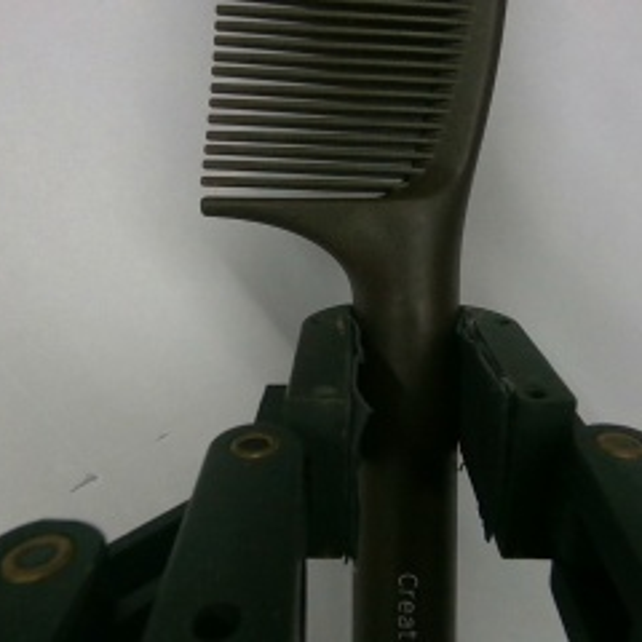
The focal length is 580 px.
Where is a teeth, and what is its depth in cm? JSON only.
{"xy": [333, 68], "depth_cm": 8.8}
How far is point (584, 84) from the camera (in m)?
0.143
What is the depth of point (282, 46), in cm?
8.9
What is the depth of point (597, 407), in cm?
14.0
